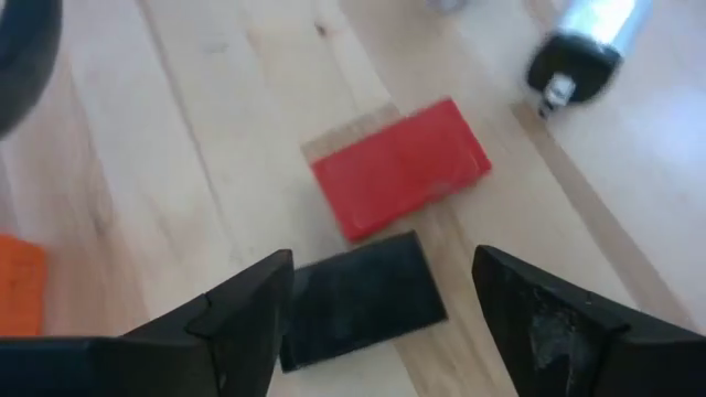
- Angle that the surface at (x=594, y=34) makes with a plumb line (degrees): 83
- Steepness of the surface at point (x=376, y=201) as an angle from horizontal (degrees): 0
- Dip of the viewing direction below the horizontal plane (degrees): 76
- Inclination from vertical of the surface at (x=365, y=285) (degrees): 88
